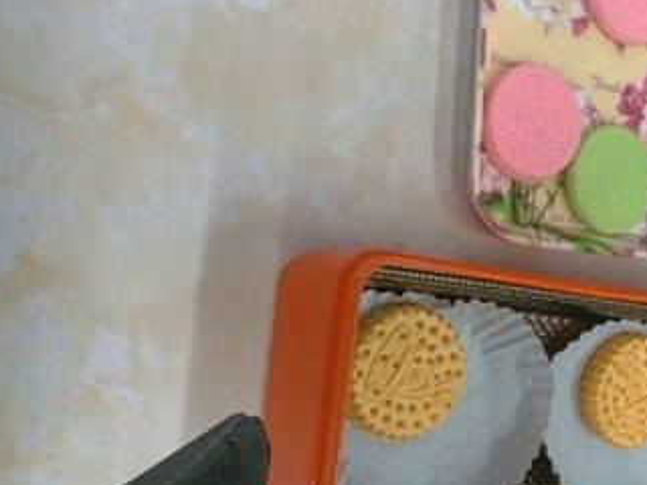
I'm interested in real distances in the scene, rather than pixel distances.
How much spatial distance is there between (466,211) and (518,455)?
96 mm

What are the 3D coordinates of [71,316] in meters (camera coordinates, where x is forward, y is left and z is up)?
(0.282, 0.076, -0.023)

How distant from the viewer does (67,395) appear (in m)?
0.28

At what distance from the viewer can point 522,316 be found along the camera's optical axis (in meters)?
0.31

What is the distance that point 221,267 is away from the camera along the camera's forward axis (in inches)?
11.79

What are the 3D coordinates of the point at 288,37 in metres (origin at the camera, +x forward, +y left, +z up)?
(0.309, 0.010, 0.069)

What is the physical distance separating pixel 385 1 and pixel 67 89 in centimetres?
11.4

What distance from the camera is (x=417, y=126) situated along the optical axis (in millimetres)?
327

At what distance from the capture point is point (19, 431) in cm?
27.6

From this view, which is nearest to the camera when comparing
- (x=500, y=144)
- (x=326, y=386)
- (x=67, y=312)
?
(x=326, y=386)

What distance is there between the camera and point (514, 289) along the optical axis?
29.1 centimetres

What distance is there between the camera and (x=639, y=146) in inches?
13.93

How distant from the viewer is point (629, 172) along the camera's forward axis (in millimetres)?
352

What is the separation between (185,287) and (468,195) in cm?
11.3

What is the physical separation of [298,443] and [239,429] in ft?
0.45

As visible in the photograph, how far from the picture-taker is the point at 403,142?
0.33 m

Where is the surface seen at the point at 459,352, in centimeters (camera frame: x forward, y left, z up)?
(31.5, -5.0, -4.0)

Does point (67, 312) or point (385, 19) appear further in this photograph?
point (385, 19)

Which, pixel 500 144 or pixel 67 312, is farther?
pixel 500 144

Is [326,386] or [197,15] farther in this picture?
[197,15]

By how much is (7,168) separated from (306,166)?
9.3 cm

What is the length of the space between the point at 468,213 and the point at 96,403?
0.15 metres

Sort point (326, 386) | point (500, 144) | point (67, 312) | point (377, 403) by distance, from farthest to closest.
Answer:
point (500, 144) → point (377, 403) → point (67, 312) → point (326, 386)
